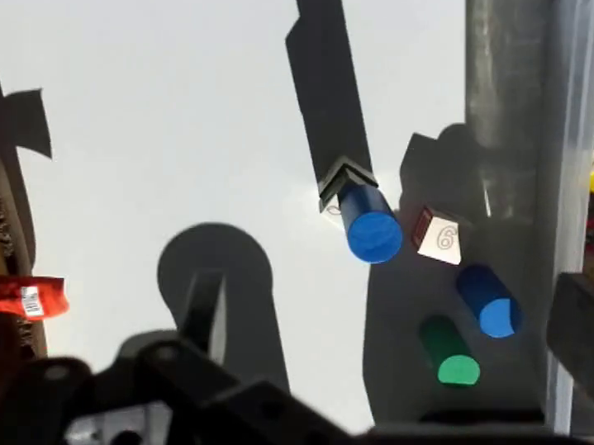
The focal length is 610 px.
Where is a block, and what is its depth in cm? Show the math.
Position in the image: (435, 233)
Edges: (414, 227), (459, 244)
Span in the image = sqrt((459 - 414)^2 + (244 - 227)^2) = 48 px
Real span ≈ 3.2 cm
Depth = focal length * real span / span in the image = 610 * 3.2 / 48 = 40.7 cm
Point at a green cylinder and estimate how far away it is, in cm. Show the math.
Position in the image: (457, 369)
Edges: (430, 363), (464, 342)
Span in the image = sqrt((464 - 430)^2 + (363 - 342)^2) = 40 px
Real span ≈ 2.8 cm
Depth = focal length * real span / span in the image = 610 * 2.8 / 40 = 42.7 cm
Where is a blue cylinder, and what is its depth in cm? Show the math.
Position in the image: (373, 229)
Edges: (346, 234), (392, 211)
Span in the image = sqrt((392 - 346)^2 + (234 - 211)^2) = 51 px
Real span ≈ 2.7 cm
Depth = focal length * real span / span in the image = 610 * 2.7 / 51 = 32.3 cm
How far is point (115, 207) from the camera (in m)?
0.447
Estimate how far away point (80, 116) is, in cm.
42.6
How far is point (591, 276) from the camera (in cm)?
43.1
